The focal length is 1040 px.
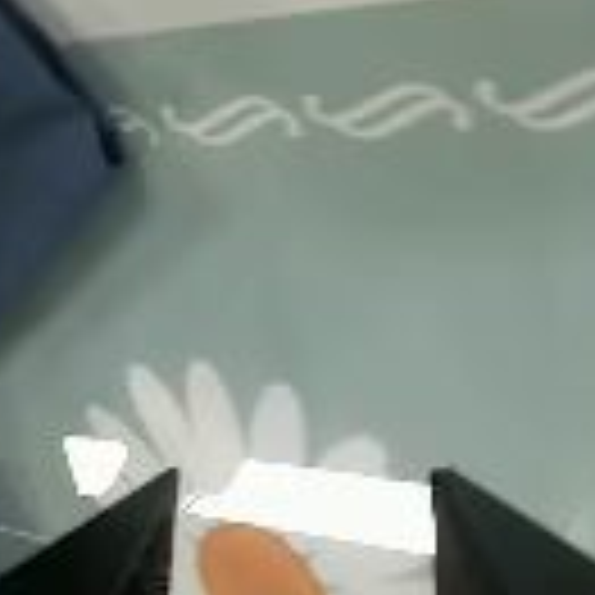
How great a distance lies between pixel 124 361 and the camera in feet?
0.90

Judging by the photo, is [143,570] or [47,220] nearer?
[143,570]

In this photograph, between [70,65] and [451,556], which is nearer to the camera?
[451,556]

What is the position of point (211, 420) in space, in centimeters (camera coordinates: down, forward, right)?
(3.1, 26.6, -2.2)

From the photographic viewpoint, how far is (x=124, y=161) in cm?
24.7

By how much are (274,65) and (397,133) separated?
0.100 feet

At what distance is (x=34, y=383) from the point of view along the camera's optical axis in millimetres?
299

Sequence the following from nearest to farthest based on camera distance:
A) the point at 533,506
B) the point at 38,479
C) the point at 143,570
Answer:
the point at 143,570
the point at 533,506
the point at 38,479

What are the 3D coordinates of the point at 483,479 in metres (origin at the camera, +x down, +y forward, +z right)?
(0.040, 0.228, 0.041)

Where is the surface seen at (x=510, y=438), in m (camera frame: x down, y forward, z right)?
(0.030, 0.219, 0.045)

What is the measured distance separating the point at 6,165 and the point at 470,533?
156 mm

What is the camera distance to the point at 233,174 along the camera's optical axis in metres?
0.23

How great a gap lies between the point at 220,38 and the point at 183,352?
81 millimetres

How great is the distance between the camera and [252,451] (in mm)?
262

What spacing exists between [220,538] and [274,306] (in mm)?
77

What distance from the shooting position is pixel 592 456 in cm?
21.1

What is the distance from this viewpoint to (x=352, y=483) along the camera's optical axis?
0.25 meters

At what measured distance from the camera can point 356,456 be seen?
24.4 cm

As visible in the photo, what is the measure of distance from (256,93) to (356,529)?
10.8 cm

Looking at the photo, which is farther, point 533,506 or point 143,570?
point 533,506

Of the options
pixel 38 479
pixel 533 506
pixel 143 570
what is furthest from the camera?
pixel 38 479

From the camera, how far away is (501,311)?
0.21 m

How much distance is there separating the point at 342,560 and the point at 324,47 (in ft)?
0.42
